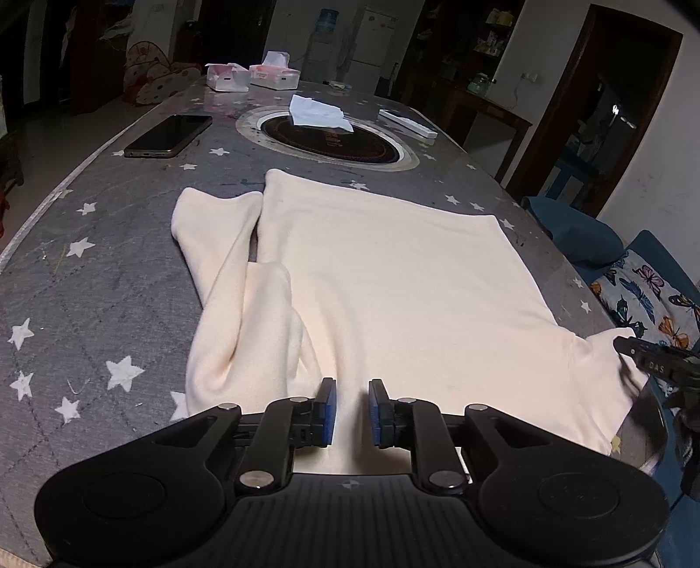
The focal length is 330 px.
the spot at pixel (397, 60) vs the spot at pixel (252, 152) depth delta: 132 inches
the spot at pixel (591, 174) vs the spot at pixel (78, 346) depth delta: 94 inches
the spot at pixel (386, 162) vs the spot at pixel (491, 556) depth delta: 17 inches
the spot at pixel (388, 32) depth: 125 inches
